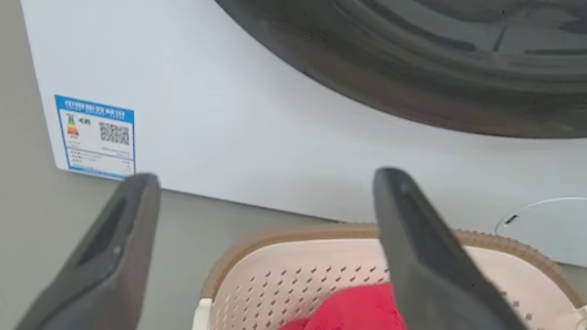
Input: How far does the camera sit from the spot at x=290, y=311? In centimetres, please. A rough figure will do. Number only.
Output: 50
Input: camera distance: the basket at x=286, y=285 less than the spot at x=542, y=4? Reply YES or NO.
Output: NO
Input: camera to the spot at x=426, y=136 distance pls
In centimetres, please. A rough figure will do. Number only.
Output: 48
